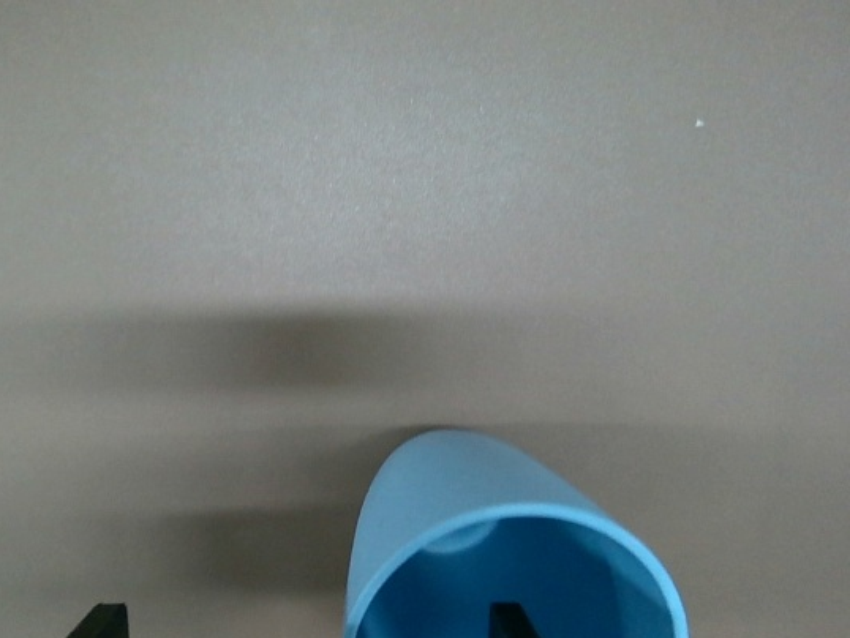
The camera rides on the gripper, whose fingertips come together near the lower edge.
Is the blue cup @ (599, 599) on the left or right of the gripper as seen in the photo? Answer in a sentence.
With respect to the fingers, the blue cup @ (599, 599) is located on the right.
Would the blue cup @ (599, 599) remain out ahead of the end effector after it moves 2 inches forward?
No
